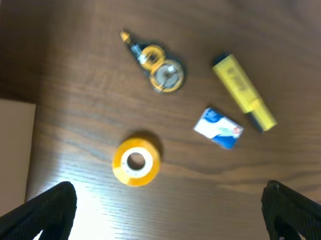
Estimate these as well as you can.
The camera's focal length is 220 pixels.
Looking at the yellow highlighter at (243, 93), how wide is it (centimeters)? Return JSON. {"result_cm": 2.9}
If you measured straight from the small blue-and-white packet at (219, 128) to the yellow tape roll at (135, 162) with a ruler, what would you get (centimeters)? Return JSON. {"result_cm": 11.3}
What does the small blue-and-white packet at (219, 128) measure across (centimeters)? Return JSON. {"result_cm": 3.4}
